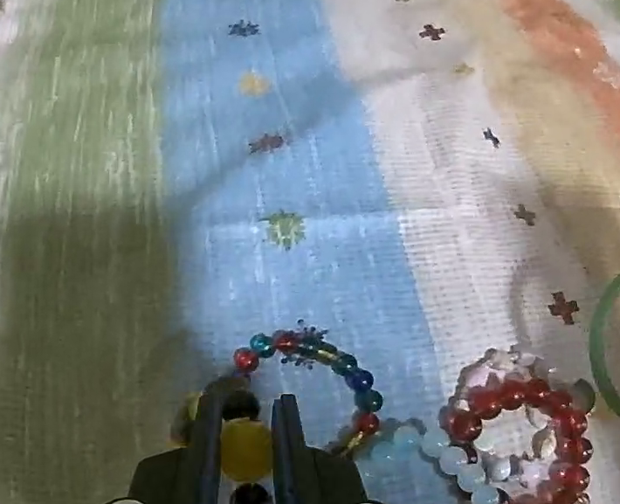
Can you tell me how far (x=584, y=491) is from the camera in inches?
8.26

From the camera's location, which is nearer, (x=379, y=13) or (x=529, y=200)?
(x=529, y=200)

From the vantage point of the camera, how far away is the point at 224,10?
1.181 feet

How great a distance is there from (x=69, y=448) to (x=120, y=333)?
5.6 centimetres

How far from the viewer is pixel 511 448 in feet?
0.716

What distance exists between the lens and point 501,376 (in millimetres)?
236

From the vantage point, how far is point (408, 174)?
0.294 m

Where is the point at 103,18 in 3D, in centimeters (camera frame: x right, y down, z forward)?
(-14.2, -17.0, 33.8)

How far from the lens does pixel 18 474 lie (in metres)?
0.176

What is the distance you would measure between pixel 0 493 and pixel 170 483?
0.140 m

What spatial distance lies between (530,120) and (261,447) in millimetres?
315

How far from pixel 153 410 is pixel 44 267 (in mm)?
87

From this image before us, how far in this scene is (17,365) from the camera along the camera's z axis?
7.91 inches

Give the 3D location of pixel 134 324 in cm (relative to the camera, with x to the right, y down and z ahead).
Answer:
(-7.6, 3.1, 22.4)

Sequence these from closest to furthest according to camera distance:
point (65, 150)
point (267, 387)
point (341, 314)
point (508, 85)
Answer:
1. point (267, 387)
2. point (341, 314)
3. point (65, 150)
4. point (508, 85)

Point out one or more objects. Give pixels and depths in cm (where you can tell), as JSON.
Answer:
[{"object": "striped cloth", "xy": [60, 143], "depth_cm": 27.1}, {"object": "multicolour bead bracelet", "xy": [313, 370]}, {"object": "yellow-and-black bead bracelet", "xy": [244, 451]}, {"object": "red bead bracelet", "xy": [524, 451]}, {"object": "pale blue bead bracelet", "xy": [437, 451]}]

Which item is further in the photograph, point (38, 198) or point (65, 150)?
point (65, 150)

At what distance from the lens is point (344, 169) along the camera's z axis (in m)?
0.288
